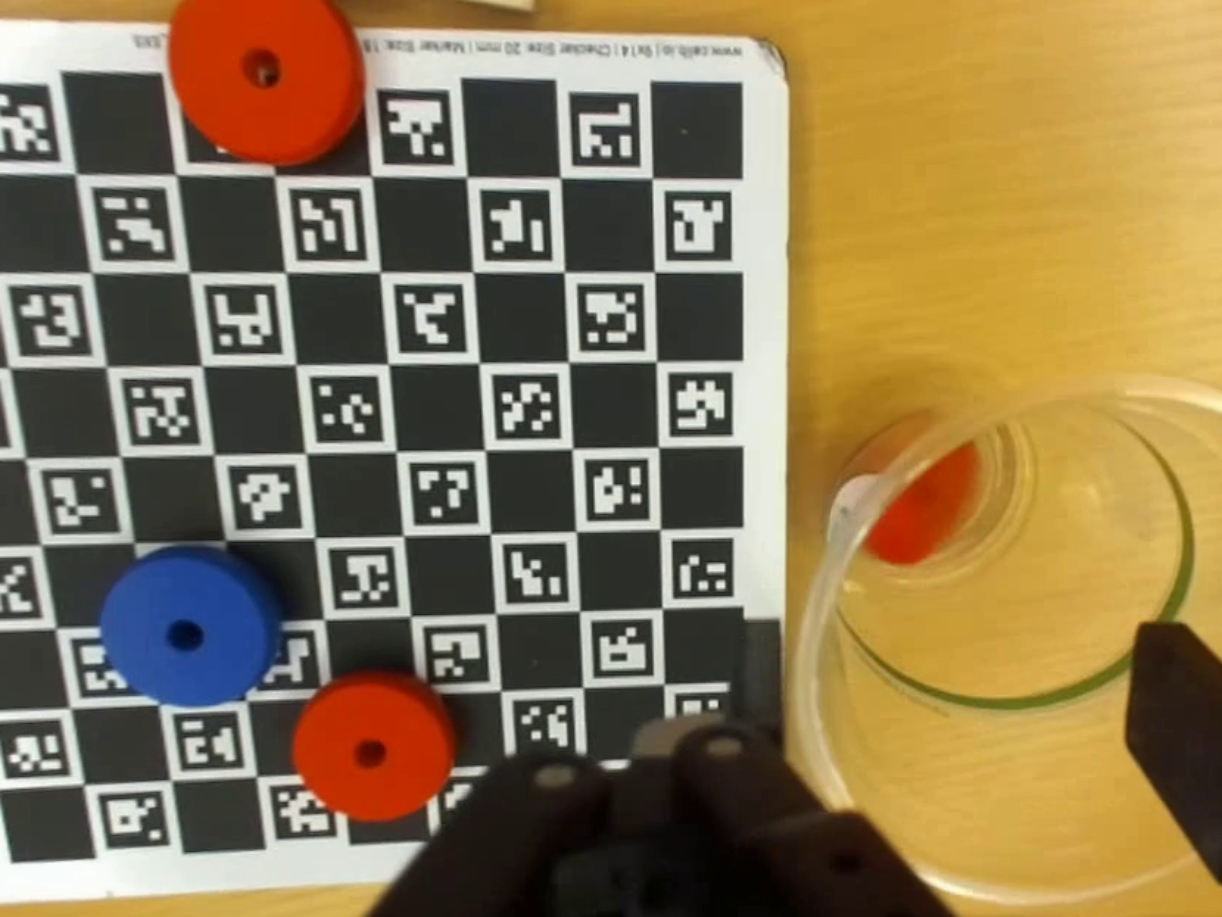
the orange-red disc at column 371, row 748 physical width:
4 centimeters
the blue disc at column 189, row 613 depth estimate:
24 centimeters
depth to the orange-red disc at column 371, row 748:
26 centimeters
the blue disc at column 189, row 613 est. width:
4 centimeters
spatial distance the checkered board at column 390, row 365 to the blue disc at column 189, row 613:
7 centimeters
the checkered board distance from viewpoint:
24 centimeters
